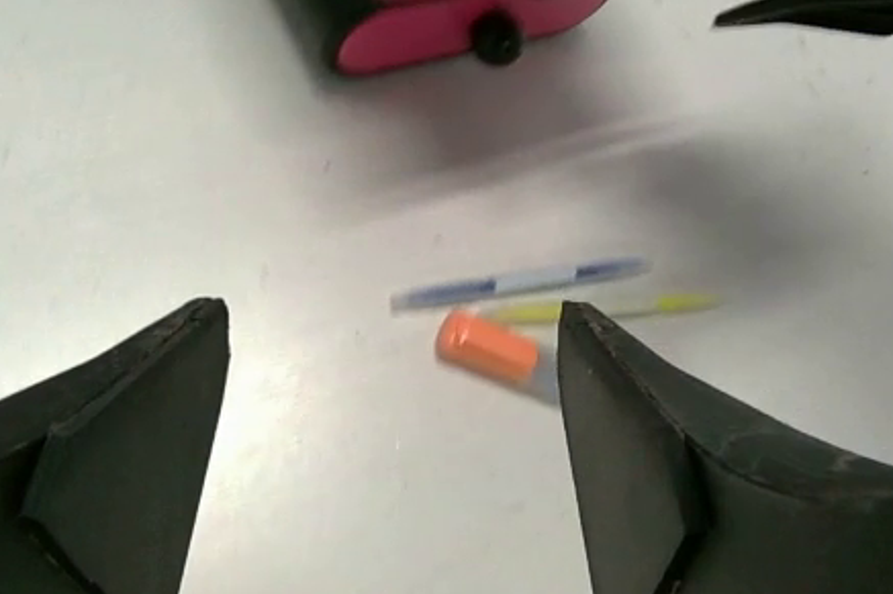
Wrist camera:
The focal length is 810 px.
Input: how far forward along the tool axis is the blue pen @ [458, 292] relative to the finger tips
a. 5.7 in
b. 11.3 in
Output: a
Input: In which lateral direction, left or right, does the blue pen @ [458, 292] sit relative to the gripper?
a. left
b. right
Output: b
